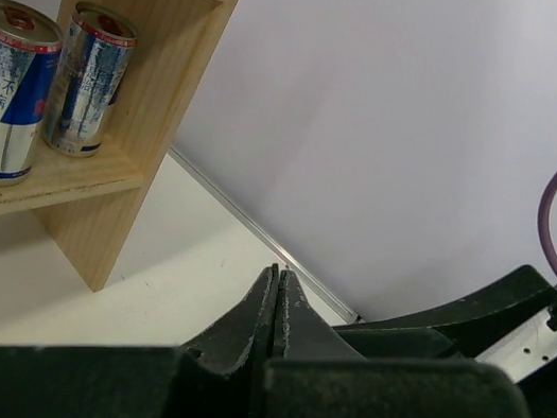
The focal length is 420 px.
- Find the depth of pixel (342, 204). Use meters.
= 0.822
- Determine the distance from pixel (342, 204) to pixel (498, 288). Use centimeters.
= 63.6
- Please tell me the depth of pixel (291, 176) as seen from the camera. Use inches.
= 33.7
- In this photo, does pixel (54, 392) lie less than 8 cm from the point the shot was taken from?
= yes
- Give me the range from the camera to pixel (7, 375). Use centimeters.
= 3.3
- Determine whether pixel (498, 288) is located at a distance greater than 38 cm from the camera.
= no
